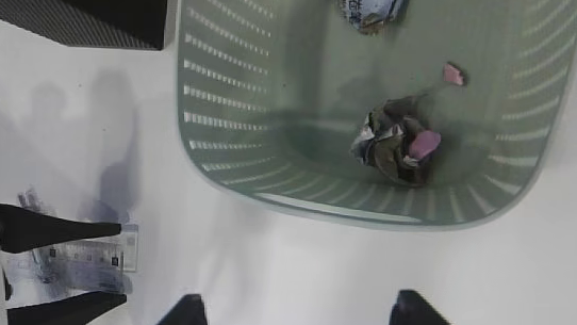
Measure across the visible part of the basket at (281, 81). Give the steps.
Physical size ~ 15.1 cm
Opposite edges: (178, 95), (564, 95)
Size in the image = 564 - 178 = 386 px
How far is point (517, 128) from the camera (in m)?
0.238
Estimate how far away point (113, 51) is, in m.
0.336
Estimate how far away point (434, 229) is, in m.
0.195
